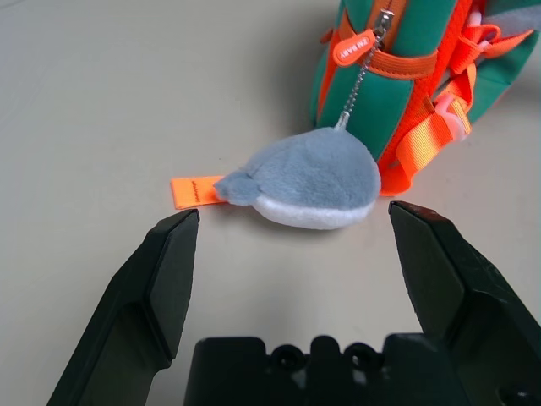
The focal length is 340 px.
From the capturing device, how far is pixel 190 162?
0.833 ft

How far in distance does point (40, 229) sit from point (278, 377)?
0.201m

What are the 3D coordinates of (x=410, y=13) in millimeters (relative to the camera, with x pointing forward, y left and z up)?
(187, -78, 109)

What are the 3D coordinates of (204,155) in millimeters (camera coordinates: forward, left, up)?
(261, 53, 40)

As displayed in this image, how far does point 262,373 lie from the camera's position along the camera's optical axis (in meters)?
0.061

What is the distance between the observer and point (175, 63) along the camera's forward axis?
316mm

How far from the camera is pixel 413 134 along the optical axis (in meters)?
0.234

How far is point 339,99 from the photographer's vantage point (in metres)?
0.232

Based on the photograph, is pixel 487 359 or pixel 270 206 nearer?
pixel 487 359

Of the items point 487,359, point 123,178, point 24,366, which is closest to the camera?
point 487,359

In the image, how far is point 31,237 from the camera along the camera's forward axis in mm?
198

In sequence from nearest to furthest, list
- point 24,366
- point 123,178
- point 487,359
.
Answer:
point 487,359, point 24,366, point 123,178

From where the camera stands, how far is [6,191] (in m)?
0.211

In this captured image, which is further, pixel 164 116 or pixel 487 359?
pixel 164 116

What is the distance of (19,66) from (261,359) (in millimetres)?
327

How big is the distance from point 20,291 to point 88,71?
196 mm

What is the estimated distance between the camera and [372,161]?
21.7cm

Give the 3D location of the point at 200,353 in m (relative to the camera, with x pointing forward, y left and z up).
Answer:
(0.064, 0.014, -0.028)

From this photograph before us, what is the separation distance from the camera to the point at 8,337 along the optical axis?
6.59 inches

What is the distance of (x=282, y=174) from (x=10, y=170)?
0.589ft

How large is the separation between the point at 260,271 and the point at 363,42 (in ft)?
0.505

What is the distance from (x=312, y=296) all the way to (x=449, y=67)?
194mm

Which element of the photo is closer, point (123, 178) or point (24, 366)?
point (24, 366)
